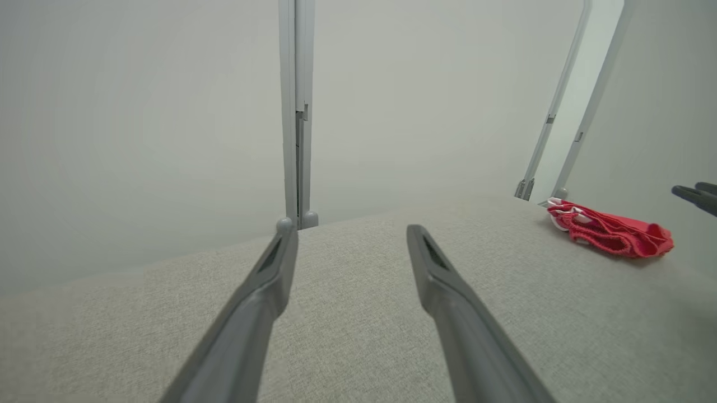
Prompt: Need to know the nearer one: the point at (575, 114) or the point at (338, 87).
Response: The point at (338, 87)

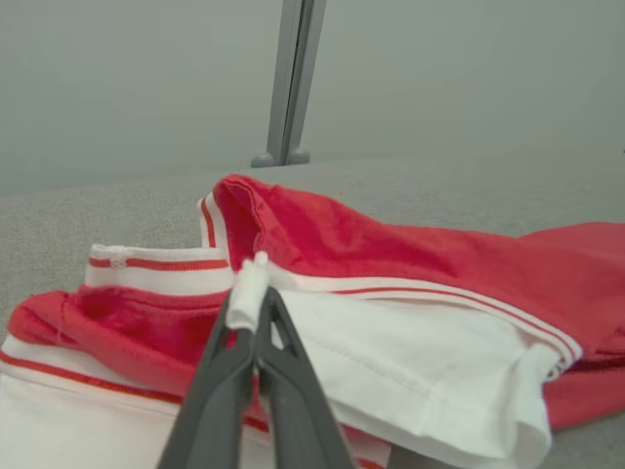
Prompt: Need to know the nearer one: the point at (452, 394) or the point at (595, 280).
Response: The point at (452, 394)

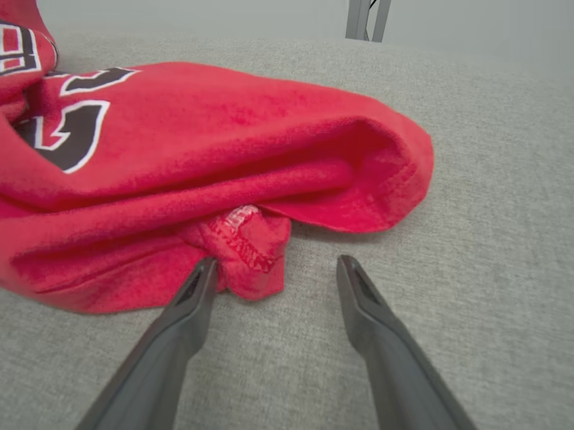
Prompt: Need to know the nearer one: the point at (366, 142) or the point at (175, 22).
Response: The point at (366, 142)

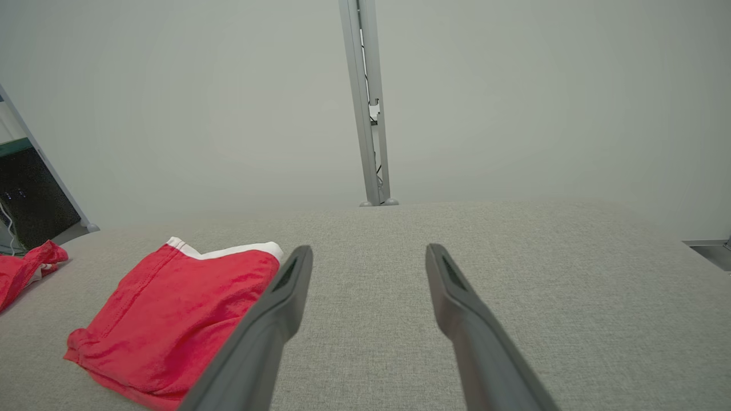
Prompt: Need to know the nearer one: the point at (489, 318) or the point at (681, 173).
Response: The point at (489, 318)

